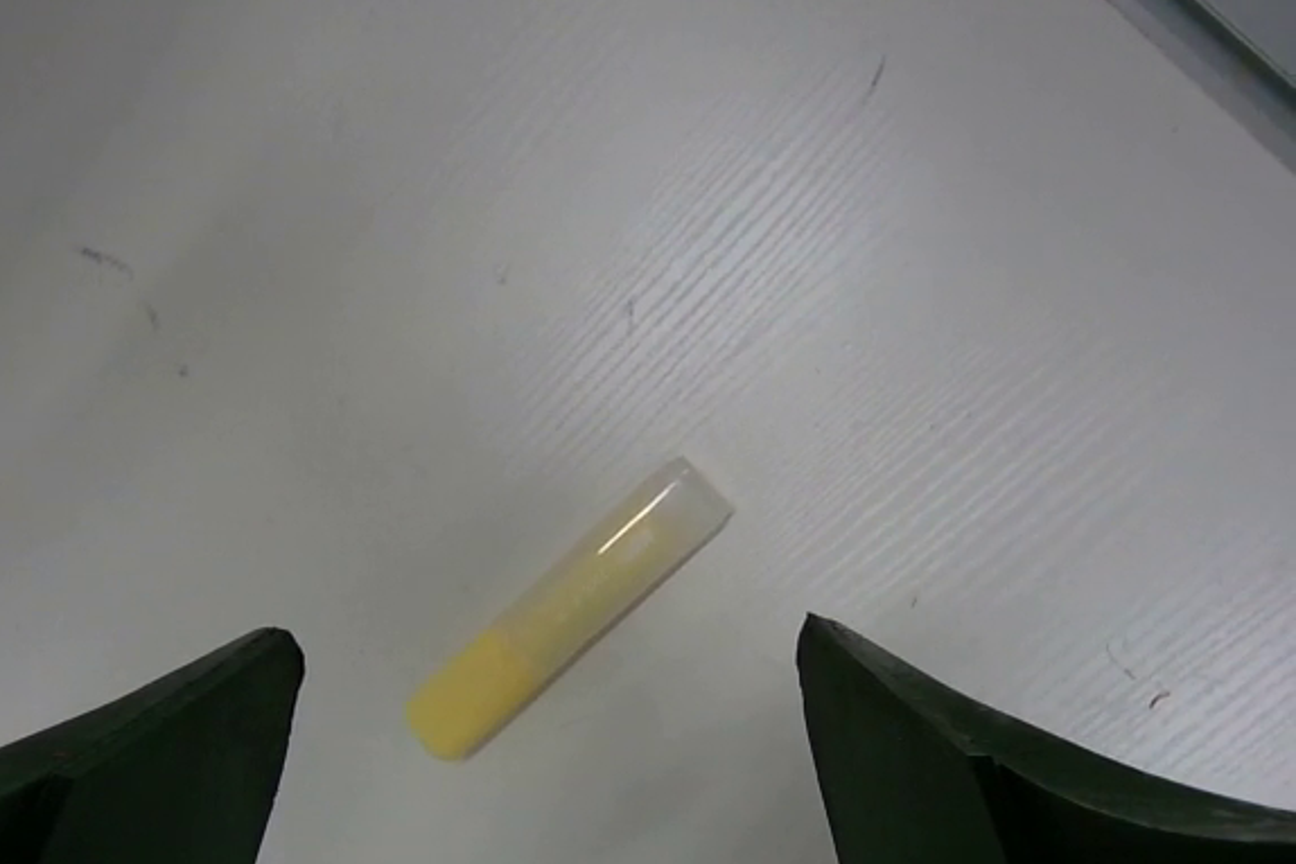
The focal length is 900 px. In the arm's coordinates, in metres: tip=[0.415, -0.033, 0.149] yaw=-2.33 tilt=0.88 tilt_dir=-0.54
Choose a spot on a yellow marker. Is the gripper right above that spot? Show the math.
Yellow marker: at (676, 510)
Going straight down, the gripper lands at: (666, 581)
Gap right in the picture ≈ 0.005 m
Gap up in the picture ≈ 0.021 m
Picture right, in the arm's axes = (cos(yaw), sin(yaw)) = (cos(-2.33), sin(-2.33)) = (-0.688, -0.725)
Picture up, in the arm's axes = (-sin(yaw), cos(yaw)) = (0.725, -0.688)
Move = gap right * picture right + gap up * picture up = 0.005 * (-0.688, -0.725) + 0.021 * (0.725, -0.688) = (0.012, -0.018) m
Goal = tip + move = (0.415, -0.033) + (0.012, -0.018) = (0.427, -0.051) m
Distance to move = sqrt(0.012^2 + (-0.018)^2) = 0.022 m
Lined up (within 0.02 m)? 0.022 >= 0.02, so no
